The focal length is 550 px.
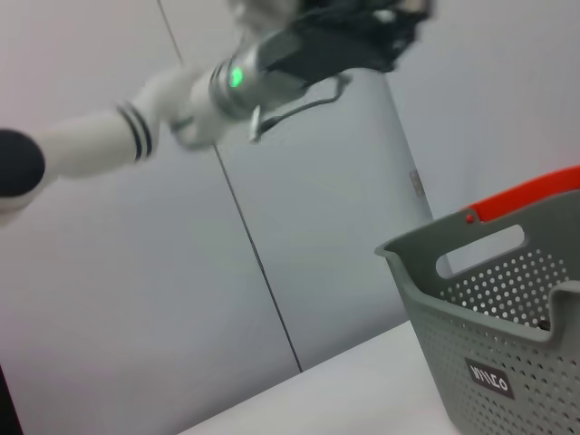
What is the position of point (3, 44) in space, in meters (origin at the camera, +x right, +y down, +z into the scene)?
(-0.407, -0.244, 0.770)

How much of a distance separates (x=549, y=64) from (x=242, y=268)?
1.687 ft

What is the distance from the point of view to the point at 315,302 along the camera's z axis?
0.904 m

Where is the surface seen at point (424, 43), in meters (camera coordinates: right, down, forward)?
(0.180, -0.246, 0.773)

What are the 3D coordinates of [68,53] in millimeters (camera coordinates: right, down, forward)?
(-324, -236, 790)

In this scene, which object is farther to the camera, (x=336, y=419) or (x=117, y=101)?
(x=117, y=101)

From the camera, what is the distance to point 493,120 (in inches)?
27.71

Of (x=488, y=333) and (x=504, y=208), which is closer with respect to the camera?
(x=488, y=333)

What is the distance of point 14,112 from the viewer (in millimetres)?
782

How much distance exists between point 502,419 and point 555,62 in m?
0.373

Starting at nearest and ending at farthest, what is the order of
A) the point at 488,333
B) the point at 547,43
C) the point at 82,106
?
the point at 488,333 < the point at 547,43 < the point at 82,106

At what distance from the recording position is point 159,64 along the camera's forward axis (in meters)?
0.819

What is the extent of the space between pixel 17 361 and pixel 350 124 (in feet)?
2.018

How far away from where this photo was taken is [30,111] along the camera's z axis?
786 mm

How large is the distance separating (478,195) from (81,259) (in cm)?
58.4

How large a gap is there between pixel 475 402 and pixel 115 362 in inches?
22.14

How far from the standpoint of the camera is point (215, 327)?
2.838 ft

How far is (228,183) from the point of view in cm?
86.0

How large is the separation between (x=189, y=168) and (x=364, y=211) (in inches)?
11.57

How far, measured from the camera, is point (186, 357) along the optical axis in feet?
2.807

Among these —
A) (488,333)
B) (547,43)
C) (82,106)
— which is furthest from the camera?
(82,106)

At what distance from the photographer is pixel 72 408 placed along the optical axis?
0.819m

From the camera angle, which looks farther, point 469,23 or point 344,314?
point 344,314
